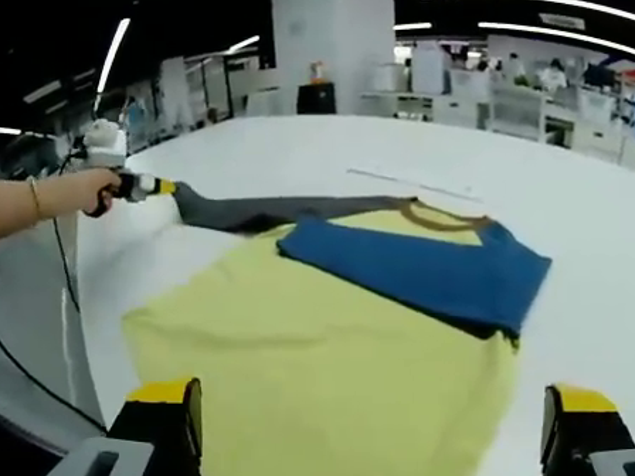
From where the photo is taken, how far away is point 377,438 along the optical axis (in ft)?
0.534

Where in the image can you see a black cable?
(20, 367)

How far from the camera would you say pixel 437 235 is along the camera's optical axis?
35.4 centimetres

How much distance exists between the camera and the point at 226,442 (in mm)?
173

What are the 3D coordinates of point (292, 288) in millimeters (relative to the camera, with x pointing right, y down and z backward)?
(-27, 53, -313)

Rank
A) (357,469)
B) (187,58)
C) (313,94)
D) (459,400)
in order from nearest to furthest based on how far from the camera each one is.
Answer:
(357,469), (459,400), (313,94), (187,58)

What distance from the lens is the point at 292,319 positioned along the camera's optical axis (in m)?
0.274

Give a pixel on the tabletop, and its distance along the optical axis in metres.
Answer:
(620, 267), 0.235 metres

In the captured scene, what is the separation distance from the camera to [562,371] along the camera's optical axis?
162mm

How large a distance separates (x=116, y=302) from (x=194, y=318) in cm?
14.8

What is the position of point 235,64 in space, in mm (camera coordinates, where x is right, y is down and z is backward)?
(-1691, -3310, -4973)

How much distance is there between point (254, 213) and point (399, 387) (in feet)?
1.156

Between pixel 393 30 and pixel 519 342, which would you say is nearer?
pixel 519 342

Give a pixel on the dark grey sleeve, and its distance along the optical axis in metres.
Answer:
(258, 211), 0.480 metres

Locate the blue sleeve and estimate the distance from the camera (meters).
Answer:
[421, 267], 0.303 meters

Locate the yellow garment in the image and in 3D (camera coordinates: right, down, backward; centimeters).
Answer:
(322, 378), at (0.1, 10.8, -21.3)

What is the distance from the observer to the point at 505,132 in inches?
72.31

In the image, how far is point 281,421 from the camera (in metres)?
0.185

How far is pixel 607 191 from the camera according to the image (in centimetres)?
41.2

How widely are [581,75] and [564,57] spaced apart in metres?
0.515

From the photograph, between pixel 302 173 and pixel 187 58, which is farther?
pixel 187 58

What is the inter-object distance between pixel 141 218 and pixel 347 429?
1.963 feet
